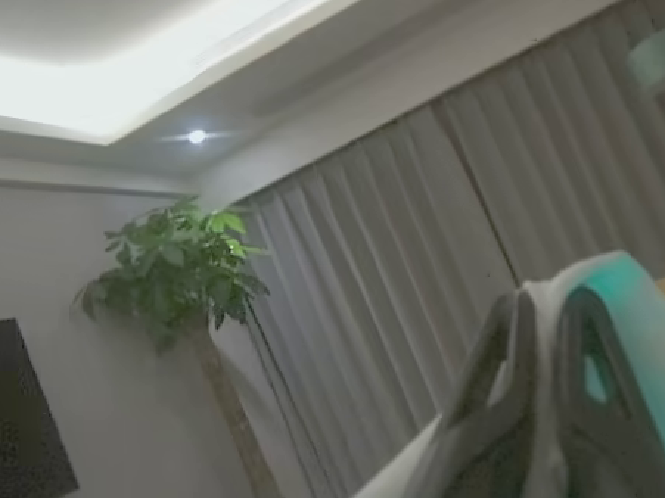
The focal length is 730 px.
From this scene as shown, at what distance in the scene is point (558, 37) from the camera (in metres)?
3.833

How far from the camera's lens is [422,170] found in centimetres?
417.6

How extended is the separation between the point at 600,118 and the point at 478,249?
99.7 centimetres

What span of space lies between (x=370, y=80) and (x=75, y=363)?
2.064m

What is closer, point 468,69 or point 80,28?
point 80,28

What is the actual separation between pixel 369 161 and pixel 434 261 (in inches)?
27.44

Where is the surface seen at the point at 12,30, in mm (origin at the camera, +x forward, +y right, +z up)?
(3305, -1226, 869)

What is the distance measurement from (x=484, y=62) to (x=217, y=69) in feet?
4.476

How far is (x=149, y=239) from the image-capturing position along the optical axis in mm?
3886

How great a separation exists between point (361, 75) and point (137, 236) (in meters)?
1.464

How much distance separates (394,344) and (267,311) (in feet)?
2.658

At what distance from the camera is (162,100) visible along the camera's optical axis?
3.905 meters

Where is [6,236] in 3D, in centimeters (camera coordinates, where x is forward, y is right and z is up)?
(363.2, -136.5, 5.3)

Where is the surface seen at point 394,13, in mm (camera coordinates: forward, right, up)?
(3738, 310, 1190)

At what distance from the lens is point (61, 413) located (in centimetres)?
338.9

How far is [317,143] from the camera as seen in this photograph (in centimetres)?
440.7

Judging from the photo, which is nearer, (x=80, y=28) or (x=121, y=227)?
(x=80, y=28)

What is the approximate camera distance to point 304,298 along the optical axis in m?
4.494

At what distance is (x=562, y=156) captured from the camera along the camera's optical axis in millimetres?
3835

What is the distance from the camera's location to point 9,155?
3.874 meters
